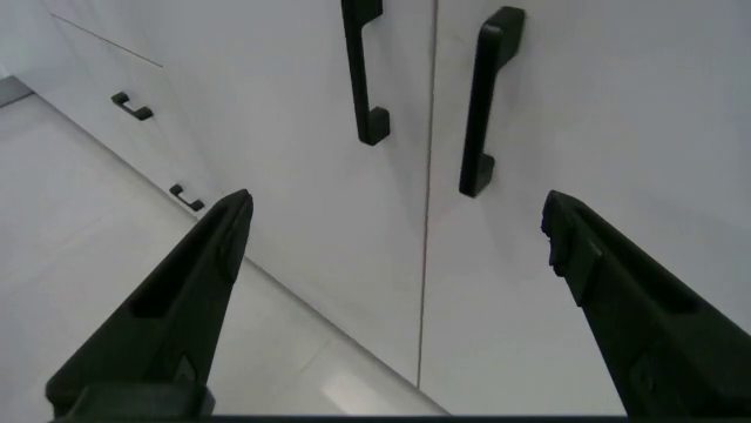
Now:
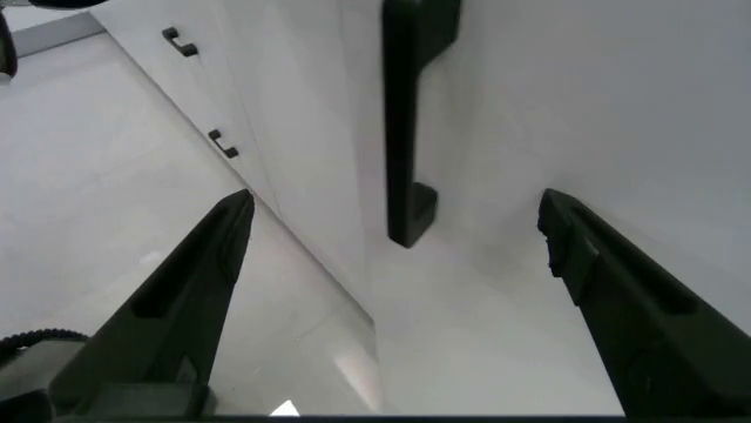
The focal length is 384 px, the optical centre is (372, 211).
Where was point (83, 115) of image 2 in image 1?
[24, 184]
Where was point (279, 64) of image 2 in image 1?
[249, 127]
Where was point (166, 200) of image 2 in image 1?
[131, 261]
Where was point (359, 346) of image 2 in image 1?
[356, 376]
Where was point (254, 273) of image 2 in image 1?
[237, 322]
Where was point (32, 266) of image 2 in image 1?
out of view
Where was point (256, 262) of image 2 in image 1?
[238, 310]
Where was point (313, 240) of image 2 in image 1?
[296, 281]
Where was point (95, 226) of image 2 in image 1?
[57, 301]
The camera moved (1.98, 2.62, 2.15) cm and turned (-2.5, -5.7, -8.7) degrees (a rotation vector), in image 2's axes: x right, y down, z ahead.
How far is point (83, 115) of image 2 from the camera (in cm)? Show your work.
In image 1: (24, 184)
Lens distortion: small
Without the rotation = (24, 184) rotated by (2.5, 5.7, 8.7) degrees = (94, 124)
Shift in x = 94 - 83 = 11 px
Pixels from centre = 94 - 372 = -278 px
Depth = (focal length × move right - pixels from centre × move ahead) / shift = (384 × 1.98 - (-278) × 2.15) / 11 = (760.32 - (-597.7)) / 11 = 1358.02 / 11 = 123.5 cm
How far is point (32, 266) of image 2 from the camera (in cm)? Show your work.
In image 1: out of view, so can't triangulate
Estimated depth ≈ 86.8 cm
